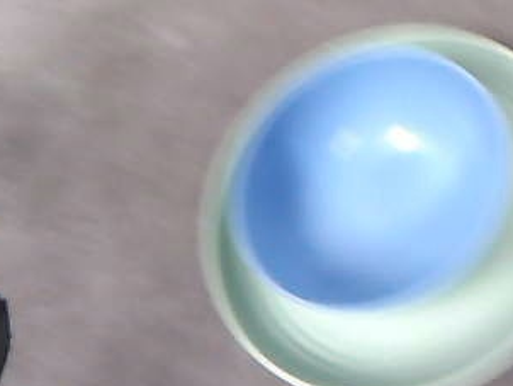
Operator: Sliding the blue bowl @ (371, 181) straight sideways out of the frame, which way is the shorter trip, left or right?
Robot: Right.
Operator: Which thirds line would the blue bowl @ (371, 181) have to cross the centre of the frame to reach: right or left?
Robot: Left.
